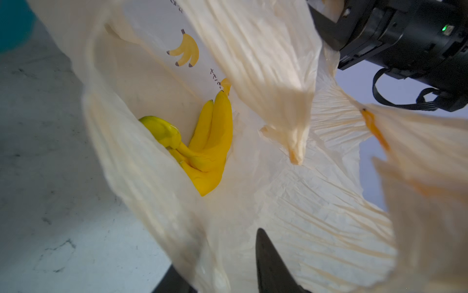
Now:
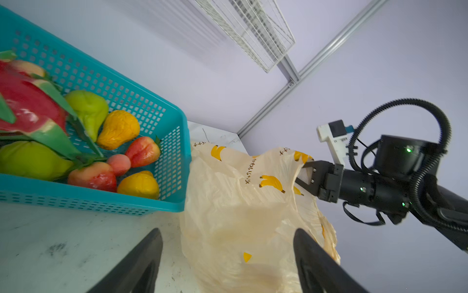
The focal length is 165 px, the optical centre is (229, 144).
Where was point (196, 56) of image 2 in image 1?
out of view
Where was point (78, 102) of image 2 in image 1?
out of view
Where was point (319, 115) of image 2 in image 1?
out of view
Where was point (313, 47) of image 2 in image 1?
out of view
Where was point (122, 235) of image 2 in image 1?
out of view
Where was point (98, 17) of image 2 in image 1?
out of view
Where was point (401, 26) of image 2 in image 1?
out of view
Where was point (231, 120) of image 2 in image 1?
out of view
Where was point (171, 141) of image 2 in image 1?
out of view
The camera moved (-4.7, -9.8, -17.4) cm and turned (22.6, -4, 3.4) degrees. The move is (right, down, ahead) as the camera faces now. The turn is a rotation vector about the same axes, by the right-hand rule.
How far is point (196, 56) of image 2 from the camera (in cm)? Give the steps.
Match in image 1: out of view, so can't triangulate
Depth: about 47.3 cm
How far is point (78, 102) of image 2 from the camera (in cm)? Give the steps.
Match in image 1: out of view, so can't triangulate
Depth: about 28.7 cm
